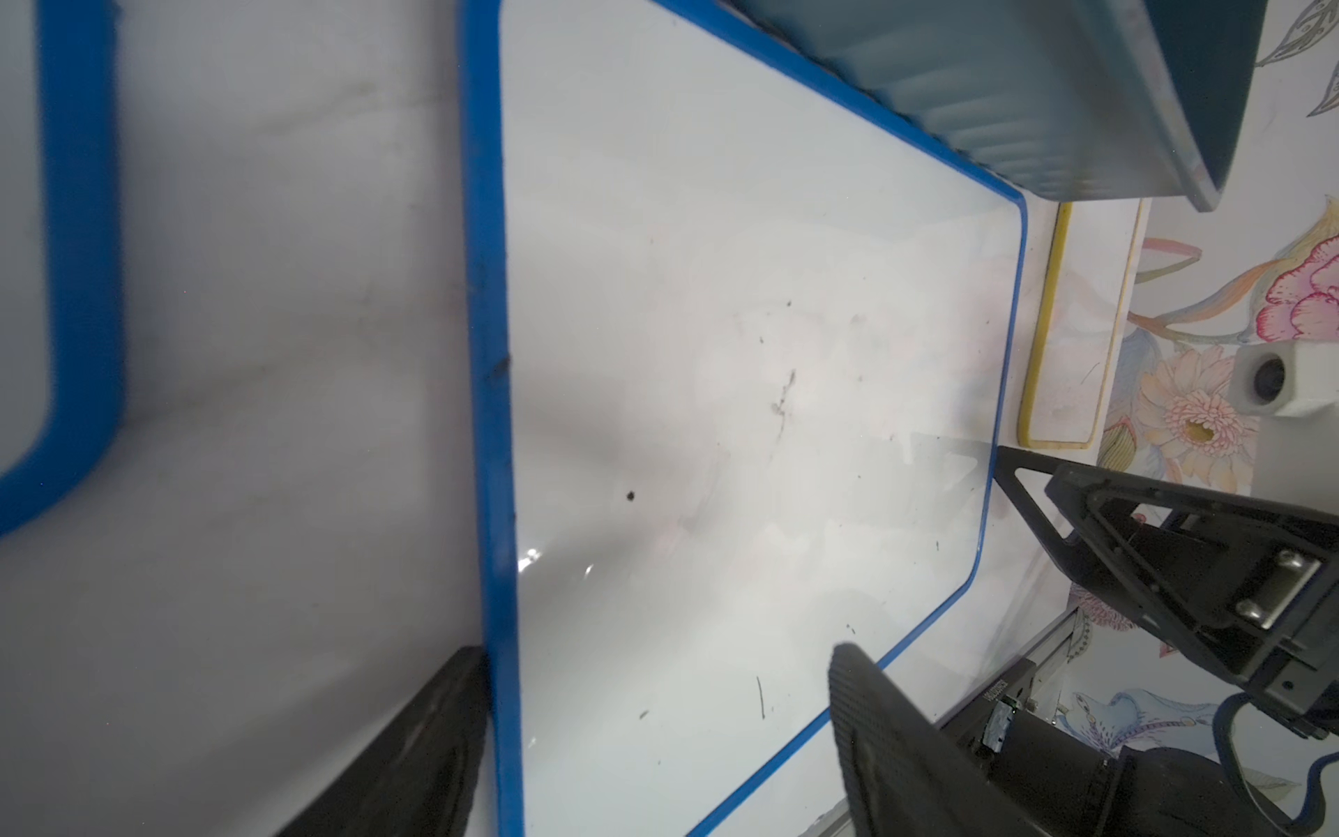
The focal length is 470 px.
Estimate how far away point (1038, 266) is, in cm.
28.9
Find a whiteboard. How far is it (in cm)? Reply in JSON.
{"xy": [723, 361], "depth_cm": 13.3}
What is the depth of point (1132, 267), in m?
0.452
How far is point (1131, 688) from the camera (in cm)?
52.7
